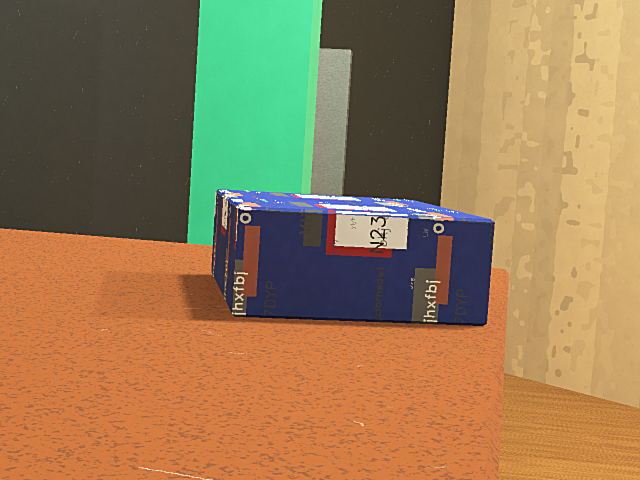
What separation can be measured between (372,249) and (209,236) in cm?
183.5

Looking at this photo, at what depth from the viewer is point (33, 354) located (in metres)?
0.22

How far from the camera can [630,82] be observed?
353.1 cm

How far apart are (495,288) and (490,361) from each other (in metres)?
0.14

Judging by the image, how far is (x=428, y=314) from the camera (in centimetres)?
28.8

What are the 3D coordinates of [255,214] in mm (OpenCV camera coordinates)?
(-16, -6, 278)

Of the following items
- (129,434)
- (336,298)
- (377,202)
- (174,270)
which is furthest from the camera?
(174,270)

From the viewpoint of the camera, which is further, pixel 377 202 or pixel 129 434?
pixel 377 202

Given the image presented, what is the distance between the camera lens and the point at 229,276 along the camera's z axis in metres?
0.29

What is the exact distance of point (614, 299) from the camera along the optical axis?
3.58 m

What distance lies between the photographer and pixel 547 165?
3791mm

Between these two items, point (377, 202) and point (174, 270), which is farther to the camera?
point (174, 270)

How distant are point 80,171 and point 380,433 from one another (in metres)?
3.14

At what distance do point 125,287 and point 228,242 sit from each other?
4.0 centimetres

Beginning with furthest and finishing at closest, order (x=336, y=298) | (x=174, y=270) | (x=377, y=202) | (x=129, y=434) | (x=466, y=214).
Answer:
(x=174, y=270)
(x=377, y=202)
(x=466, y=214)
(x=336, y=298)
(x=129, y=434)

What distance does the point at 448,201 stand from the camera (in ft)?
13.63

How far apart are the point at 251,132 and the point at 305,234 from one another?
1810 mm

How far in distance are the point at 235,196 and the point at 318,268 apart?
5.1 cm

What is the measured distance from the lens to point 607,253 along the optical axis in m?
3.60

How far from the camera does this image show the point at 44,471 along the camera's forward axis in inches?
5.70

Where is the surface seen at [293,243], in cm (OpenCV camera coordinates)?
(-0.7, 0.1, 28.1)

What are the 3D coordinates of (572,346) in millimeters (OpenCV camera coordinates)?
(852, 359, 3714)
